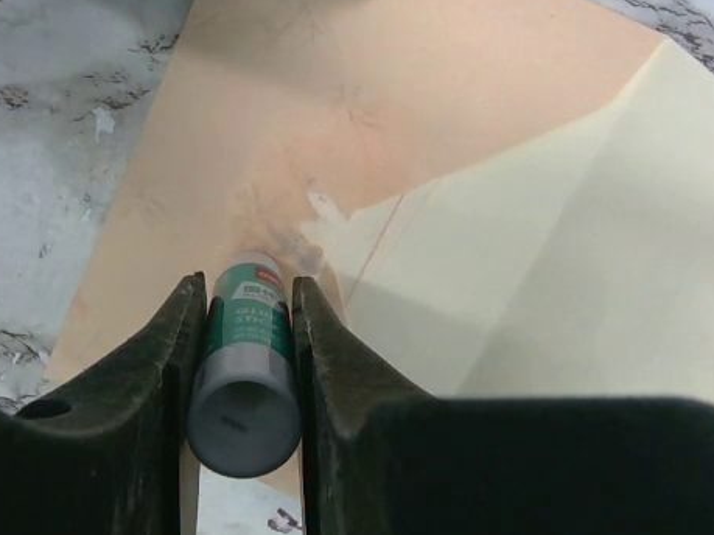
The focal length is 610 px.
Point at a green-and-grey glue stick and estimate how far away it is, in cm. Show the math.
Position in the image: (243, 422)
Edge pixels: (201, 364), (290, 364)
Size in pixels = 290 - 201 = 89 px
Physical size ≈ 1.6 cm
Distance = focal length · physical size / size in pixels = 610 · 1.6 / 89 = 11.0 cm
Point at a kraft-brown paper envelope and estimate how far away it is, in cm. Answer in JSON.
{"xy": [492, 165], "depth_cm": 16.1}
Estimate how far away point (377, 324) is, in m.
0.173
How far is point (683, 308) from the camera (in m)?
0.162
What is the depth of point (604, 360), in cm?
16.7
